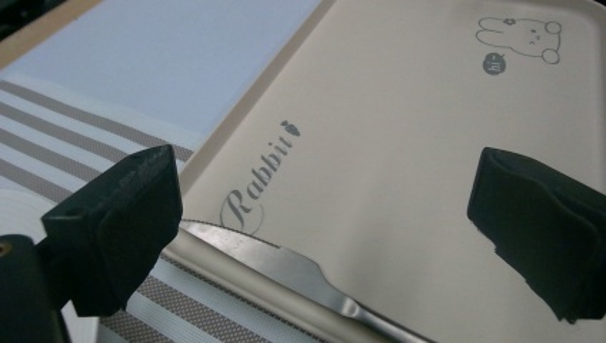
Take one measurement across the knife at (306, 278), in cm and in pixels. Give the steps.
Actual span: about 2.0 cm
Edge pixels: (299, 293), (315, 262)
Span in pixels = sqrt((315 - 299)^2 + (293 - 262)^2) = 35 px
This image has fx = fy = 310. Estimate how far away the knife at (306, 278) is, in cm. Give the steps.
Distance = focal length * actual span / span in pixels = 310 * 2.0 / 35 = 17.7 cm
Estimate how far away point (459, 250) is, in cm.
18.5
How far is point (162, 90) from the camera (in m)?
0.291
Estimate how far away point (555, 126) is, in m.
0.237
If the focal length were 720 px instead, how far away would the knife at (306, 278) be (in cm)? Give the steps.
Distance = focal length * actual span / span in pixels = 720 * 2.0 / 35 = 41.1 cm
